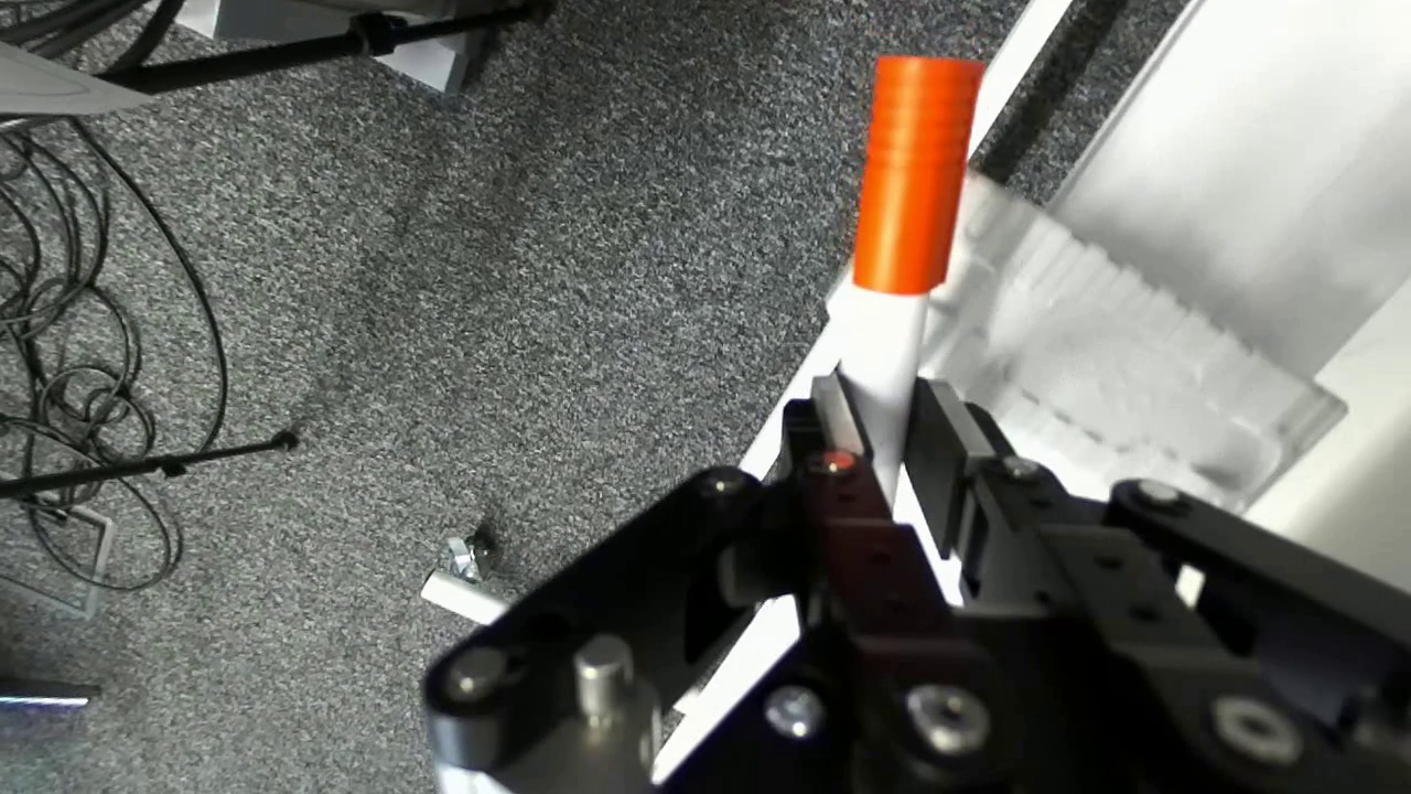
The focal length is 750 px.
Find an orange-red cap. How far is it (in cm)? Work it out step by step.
Location: (928, 86)
Edges: (901, 293), (931, 58)
Span in pixels = √((931 − 901)² + (293 − 58)²) = 237 px
True span ≈ 4.5 cm
Depth = focal length × true span ÷ span in pixels = 750 × 4.5 ÷ 237 = 14.2 cm
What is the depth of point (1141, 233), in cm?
23.9
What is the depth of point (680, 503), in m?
0.123
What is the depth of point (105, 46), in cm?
89.6
